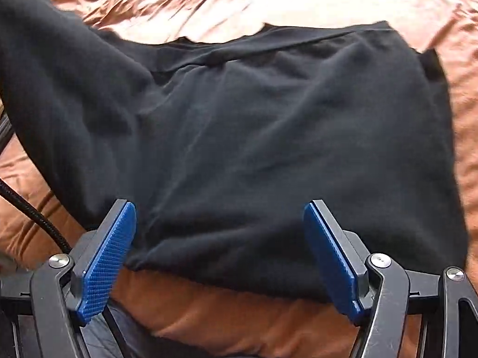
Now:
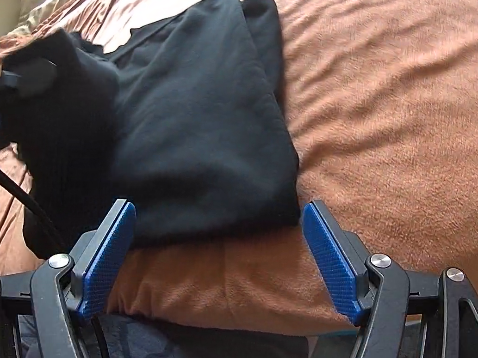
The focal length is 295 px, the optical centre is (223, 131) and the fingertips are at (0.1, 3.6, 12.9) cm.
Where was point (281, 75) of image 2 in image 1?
[452, 153]
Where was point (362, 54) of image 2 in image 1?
out of view
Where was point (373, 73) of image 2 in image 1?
out of view
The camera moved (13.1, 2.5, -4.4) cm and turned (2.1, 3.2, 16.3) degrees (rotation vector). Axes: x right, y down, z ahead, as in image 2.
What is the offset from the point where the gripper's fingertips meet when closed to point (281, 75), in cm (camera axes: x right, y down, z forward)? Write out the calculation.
Match in image 1: (452, 153)
Lens distortion: too large to triangulate
Estimated depth ≈ 26.5 cm
Right of the camera ≈ 5.4 cm
Down from the camera ≈ -5.2 cm
Offset = (right, down, depth) − fingertips = (5.4, -5.2, 26.5) − (0.1, 3.6, 12.9) = (5.3, -8.8, 13.6) cm
Between the fingers? no
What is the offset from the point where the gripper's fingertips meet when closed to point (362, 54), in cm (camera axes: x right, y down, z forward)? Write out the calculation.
Match in image 1: out of view, so can't triangulate
Estimated depth ≈ 25.0 cm
Right of the camera ≈ 13.2 cm
Down from the camera ≈ -7.3 cm
Offset = (right, down, depth) − fingertips = (13.2, -7.3, 25.0) − (0.1, 3.6, 12.9) = (13.1, -10.9, 12.1) cm
Between the fingers? no
